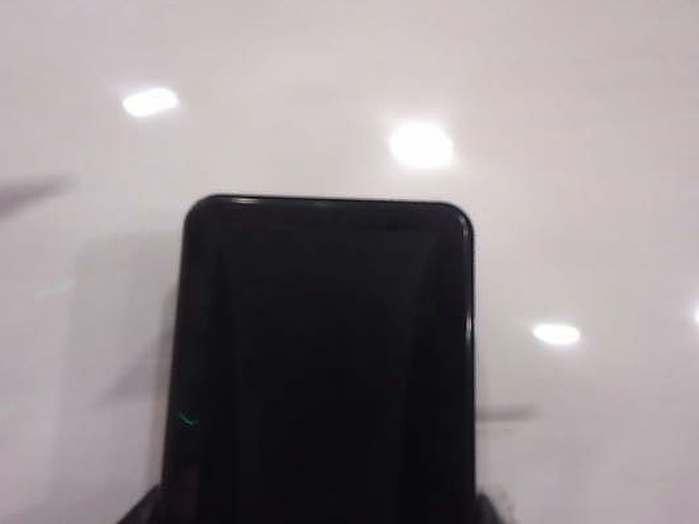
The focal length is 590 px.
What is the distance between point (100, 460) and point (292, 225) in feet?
0.204

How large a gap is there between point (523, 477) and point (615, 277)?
51mm

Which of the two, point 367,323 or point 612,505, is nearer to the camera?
point 367,323

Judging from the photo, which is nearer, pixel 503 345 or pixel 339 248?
pixel 339 248

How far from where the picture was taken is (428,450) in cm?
9.6

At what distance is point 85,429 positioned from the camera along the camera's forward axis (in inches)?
4.69

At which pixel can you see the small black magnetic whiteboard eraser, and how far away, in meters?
(328, 379), 0.097 meters

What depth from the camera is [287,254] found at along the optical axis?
0.099 m

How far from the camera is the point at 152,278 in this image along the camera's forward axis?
0.127 metres

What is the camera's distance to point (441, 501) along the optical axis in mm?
95

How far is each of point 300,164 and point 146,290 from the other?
0.140 feet

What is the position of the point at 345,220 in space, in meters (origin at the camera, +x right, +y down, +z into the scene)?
(-0.001, -0.007, 0.100)

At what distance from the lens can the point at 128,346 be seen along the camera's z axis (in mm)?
123

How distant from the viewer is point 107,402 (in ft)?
0.396

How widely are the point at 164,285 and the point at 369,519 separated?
0.064 meters

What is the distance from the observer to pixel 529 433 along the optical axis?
0.422 feet

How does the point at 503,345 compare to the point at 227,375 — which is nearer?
the point at 227,375

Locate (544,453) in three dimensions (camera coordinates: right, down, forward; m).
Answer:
(0.043, 0.042, 0.128)
